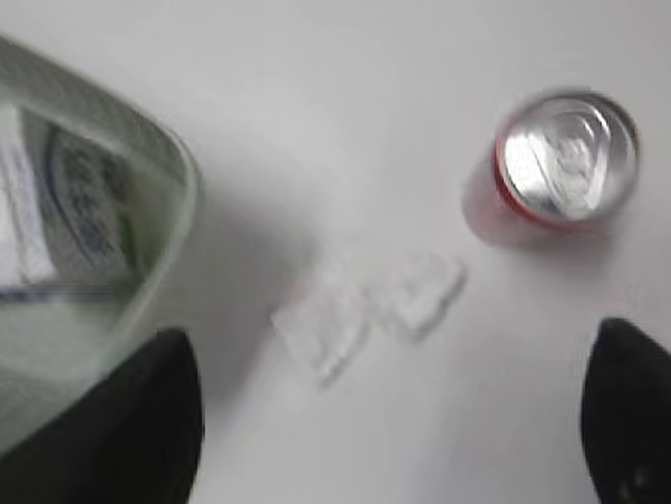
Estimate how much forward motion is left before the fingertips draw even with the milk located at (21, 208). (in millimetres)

183 millimetres

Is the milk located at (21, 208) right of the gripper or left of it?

Left

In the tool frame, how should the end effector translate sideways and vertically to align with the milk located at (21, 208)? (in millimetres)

147 millimetres left, then 43 millimetres down

